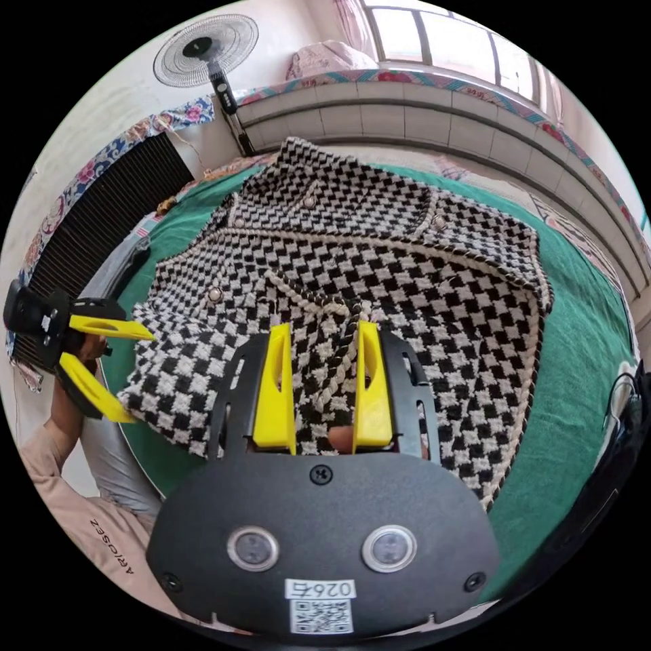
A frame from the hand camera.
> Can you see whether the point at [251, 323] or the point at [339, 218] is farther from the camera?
The point at [339, 218]
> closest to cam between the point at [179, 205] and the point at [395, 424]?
The point at [395, 424]
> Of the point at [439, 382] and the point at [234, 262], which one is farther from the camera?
The point at [234, 262]
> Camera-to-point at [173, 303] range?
About 271 mm
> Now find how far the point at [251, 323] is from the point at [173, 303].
About 192 mm
